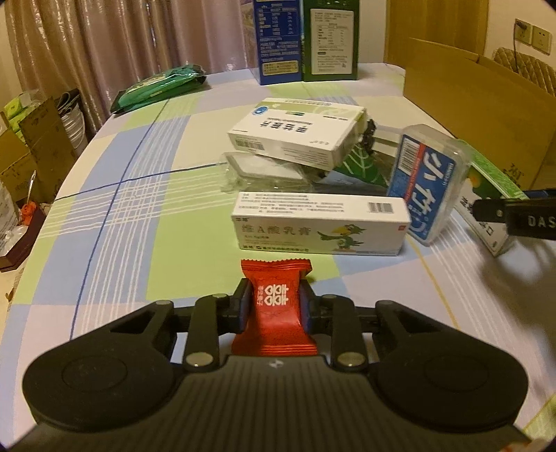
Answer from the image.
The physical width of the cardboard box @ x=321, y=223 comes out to 4.4 cm.
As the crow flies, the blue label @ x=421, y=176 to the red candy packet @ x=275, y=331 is 14.6 cm.
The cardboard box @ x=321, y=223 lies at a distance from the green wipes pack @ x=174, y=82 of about 48.2 cm.
